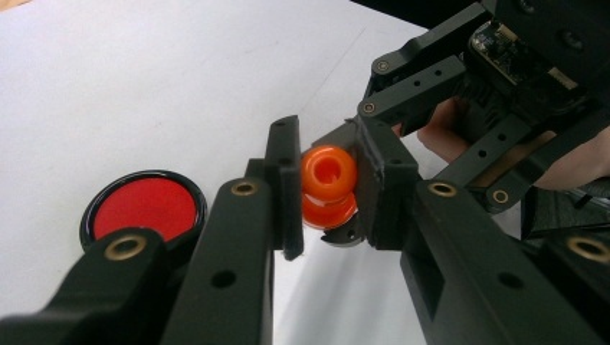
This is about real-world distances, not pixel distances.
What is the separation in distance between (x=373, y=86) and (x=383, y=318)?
130mm

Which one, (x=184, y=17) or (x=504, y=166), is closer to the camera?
(x=504, y=166)

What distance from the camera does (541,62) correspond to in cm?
12.3

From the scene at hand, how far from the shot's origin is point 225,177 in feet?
0.727

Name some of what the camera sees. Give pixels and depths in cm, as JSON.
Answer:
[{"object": "sheet", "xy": [212, 134], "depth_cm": 24.5}]

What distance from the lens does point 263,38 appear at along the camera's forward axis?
34.5cm

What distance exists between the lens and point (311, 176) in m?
0.102

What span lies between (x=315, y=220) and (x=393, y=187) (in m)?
0.034

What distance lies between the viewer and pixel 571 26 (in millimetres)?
105

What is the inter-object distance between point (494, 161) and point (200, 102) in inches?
8.87

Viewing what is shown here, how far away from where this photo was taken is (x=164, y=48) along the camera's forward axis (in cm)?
30.5

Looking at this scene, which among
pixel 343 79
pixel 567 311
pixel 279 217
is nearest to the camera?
pixel 567 311

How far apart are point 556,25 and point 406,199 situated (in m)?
0.089

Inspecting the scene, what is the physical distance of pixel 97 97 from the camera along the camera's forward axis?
24.9 centimetres

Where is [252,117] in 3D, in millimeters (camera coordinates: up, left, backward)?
(47, 43, -265)

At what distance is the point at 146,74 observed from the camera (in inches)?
10.88

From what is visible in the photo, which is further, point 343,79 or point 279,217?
point 343,79

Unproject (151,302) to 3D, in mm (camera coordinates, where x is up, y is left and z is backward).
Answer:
(-24, 27, -56)
